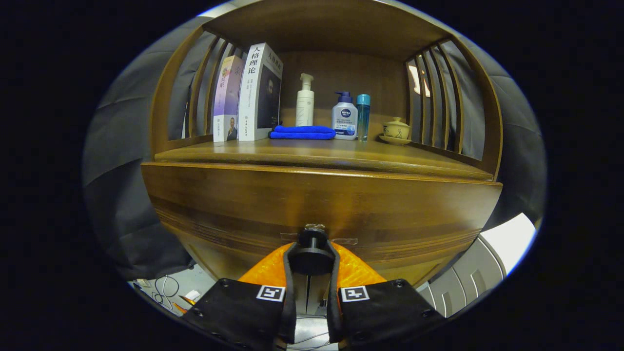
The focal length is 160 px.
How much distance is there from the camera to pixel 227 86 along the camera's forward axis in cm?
22.8

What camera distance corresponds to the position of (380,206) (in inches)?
4.90

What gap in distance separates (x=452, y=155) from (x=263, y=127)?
1.306 feet

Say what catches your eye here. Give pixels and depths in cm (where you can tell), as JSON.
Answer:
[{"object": "floor", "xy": [165, 287]}, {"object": "folded blue cloth", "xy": [302, 132], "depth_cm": 30.6}, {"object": "lotion bottle", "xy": [345, 118], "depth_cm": 32.8}, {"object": "countertop", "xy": [312, 153]}, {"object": "white pump bottle", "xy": [305, 102], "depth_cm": 33.5}, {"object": "saucer", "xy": [395, 140], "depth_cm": 33.7}]

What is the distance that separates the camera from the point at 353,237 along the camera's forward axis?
13.9cm

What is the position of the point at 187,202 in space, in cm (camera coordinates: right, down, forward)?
(-15.4, 2.8, 14.4)

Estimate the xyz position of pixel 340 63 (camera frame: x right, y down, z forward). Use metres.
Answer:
(0.074, -0.433, 0.366)

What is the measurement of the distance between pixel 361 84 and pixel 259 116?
1.103ft

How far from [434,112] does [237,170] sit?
415 millimetres

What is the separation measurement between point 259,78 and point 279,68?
0.15 metres

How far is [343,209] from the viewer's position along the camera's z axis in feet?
0.42

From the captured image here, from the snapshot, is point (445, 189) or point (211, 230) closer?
point (445, 189)

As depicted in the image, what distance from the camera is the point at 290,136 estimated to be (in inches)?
11.72

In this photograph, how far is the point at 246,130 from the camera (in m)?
0.27

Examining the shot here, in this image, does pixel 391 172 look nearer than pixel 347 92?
Yes

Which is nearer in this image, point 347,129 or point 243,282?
point 243,282

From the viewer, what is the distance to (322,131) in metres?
0.31

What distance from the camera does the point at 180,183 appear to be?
0.14m
